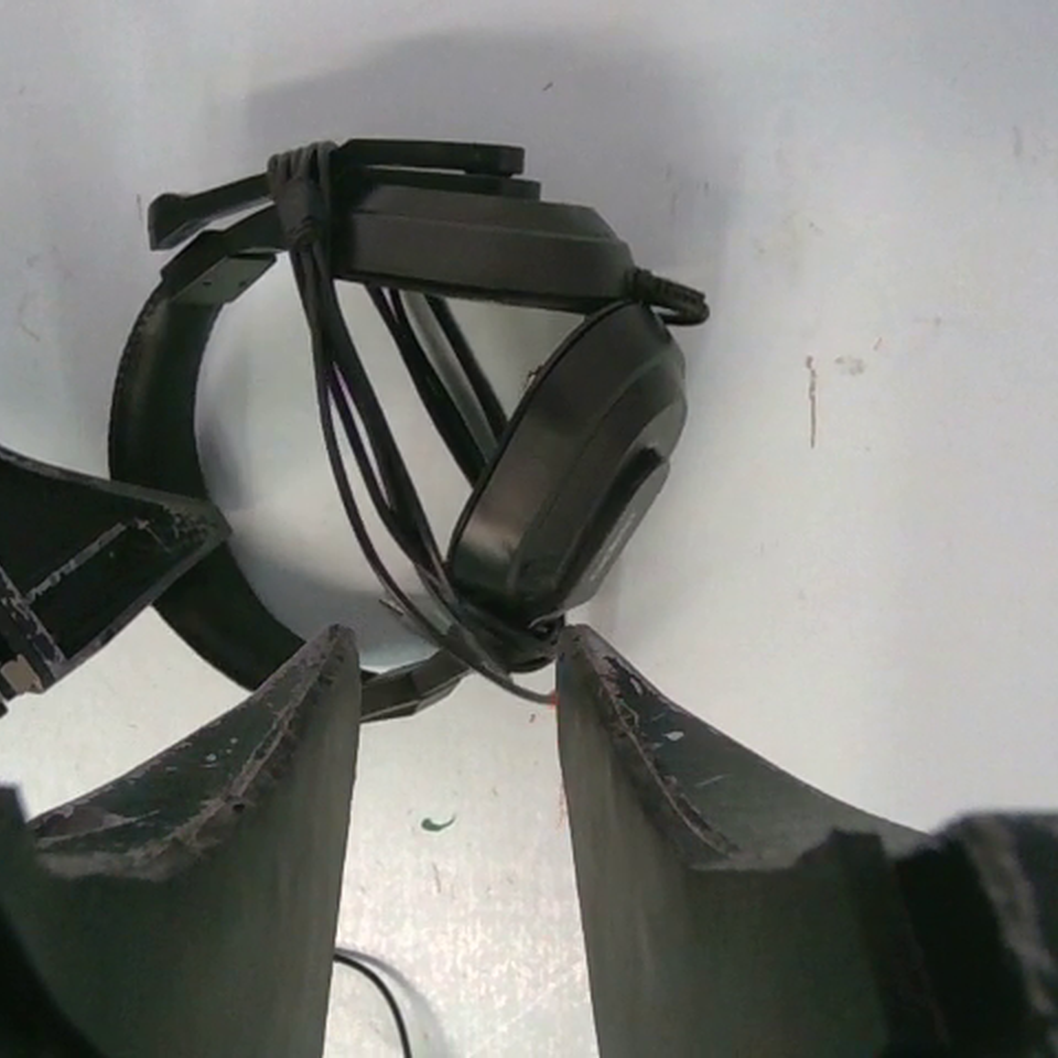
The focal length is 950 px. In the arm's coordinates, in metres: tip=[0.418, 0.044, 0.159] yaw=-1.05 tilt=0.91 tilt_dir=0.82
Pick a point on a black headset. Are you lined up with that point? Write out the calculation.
Black headset: at (413, 219)
Going straight down, the gripper lands at: (571, 597)
Gap right in the picture ≈ -0.032 m
Gap up in the picture ≈ 0.085 m
Picture right, in the arm's axes = (cos(yaw), sin(yaw)) = (cos(-1.05), sin(-1.05)) = (0.498, -0.867)
Picture up, in the arm's axes = (-sin(yaw), cos(yaw)) = (0.867, 0.498)
Move = gap right × picture right + gap up × picture up = -0.032 × (0.498, -0.867) + 0.085 × (0.867, 0.498) = (0.058, 0.070) m
Target = tip + move = (0.418, 0.044) + (0.058, 0.070) = (0.476, 0.114) m
Length of the move = √(0.058² + 0.070²) = 0.091 m
Lined up (within 0.02 m)? 0.091 ≥ 0.02, so no
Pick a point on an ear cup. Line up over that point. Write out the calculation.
Ear cup: at (576, 474)
Going straight down, the gripper lands at: (571, 597)
Gap right in the picture ≈ 0.005 m
Gap up in the picture ≈ 0.027 m
Picture right, in the arm's axes = (cos(yaw), sin(yaw)) = (cos(-1.05), sin(-1.05)) = (0.498, -0.867)
Picture up, in the arm's axes = (-sin(yaw), cos(yaw)) = (0.867, 0.498)
Move = gap right × picture right + gap up × picture up = 0.005 × (0.498, -0.867) + 0.027 × (0.867, 0.498) = (0.026, 0.009) m
Target = tip + move = (0.418, 0.044) + (0.026, 0.009) = (0.444, 0.053) m
Length of the move = √(0.026² + 0.009²) = 0.028 m
Lined up to begin with (within 0.02 m)? 0.028 ≥ 0.02, so no
